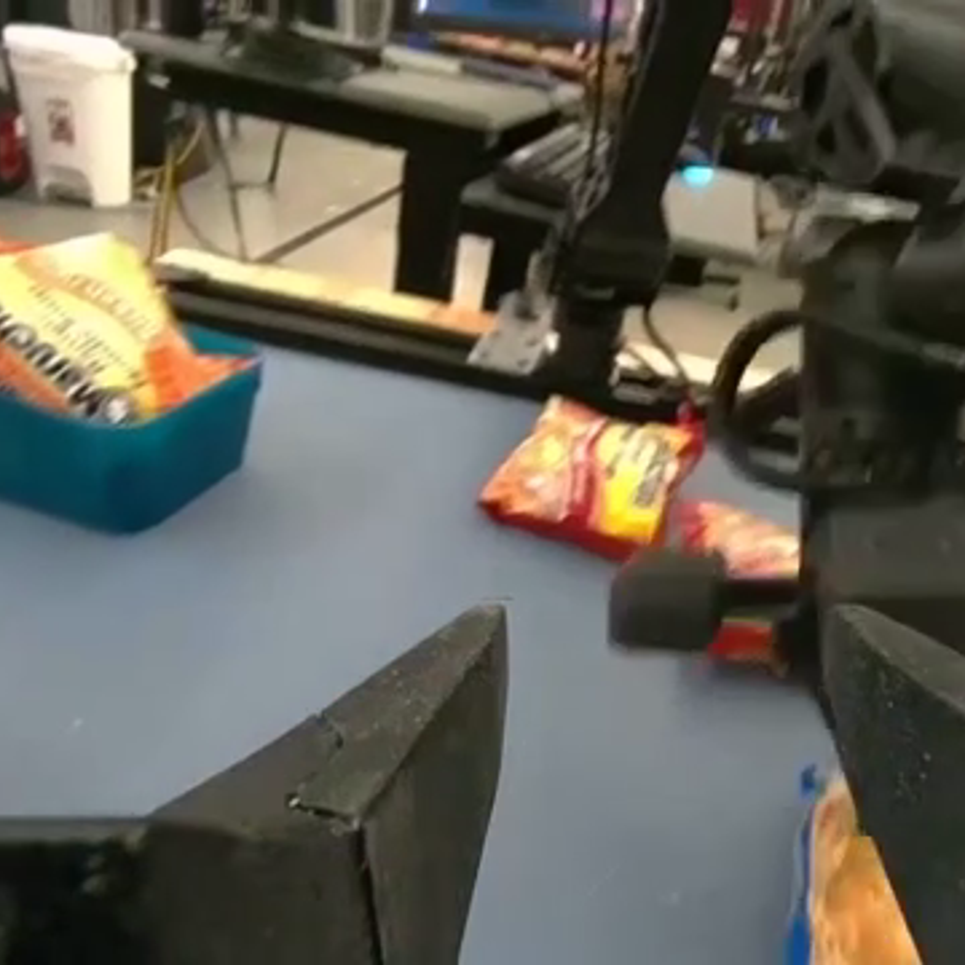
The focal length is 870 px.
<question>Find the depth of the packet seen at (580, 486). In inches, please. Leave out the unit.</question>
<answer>19.9</answer>
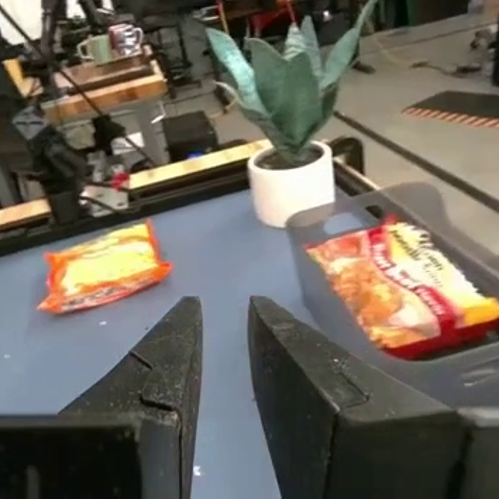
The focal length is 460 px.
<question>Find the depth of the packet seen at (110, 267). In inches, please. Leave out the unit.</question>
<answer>19.3</answer>
